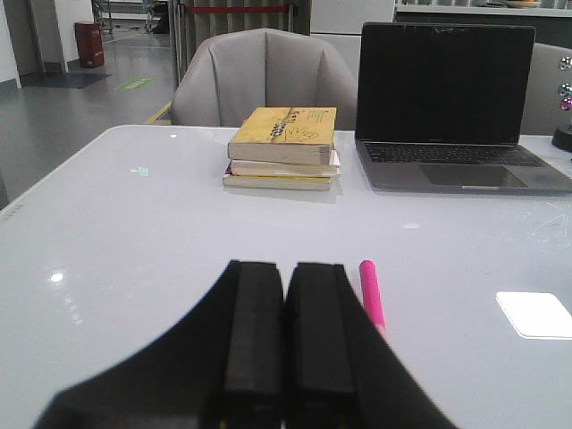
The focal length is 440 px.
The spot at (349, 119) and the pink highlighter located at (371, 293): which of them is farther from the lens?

the spot at (349, 119)

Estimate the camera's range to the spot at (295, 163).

around 61.9 centimeters

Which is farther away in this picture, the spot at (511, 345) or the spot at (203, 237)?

the spot at (203, 237)

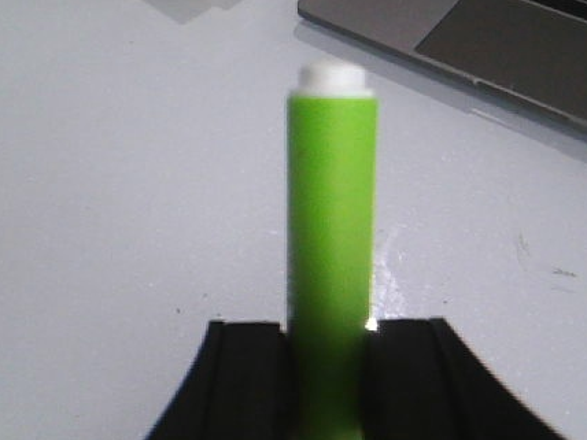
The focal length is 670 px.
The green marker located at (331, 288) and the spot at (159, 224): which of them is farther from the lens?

the spot at (159, 224)

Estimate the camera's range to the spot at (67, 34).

around 41.2 centimeters

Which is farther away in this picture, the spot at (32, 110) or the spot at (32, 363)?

the spot at (32, 110)

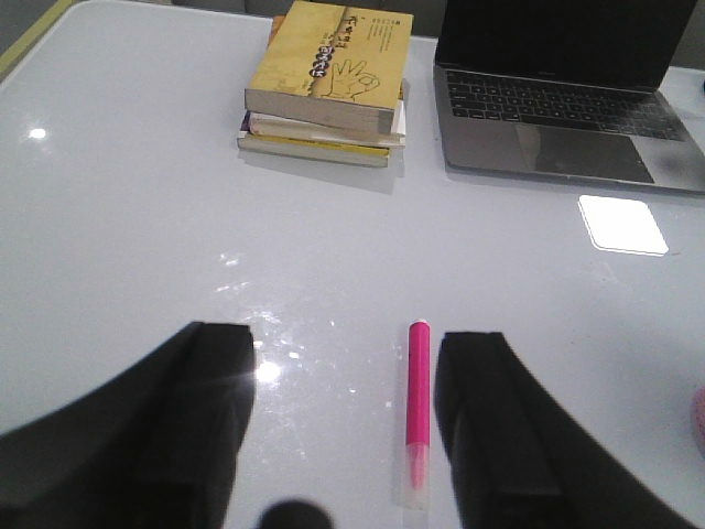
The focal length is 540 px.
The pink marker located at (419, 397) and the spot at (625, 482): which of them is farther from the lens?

the pink marker located at (419, 397)

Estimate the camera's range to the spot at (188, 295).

around 42.1 centimeters

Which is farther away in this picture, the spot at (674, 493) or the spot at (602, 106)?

the spot at (602, 106)

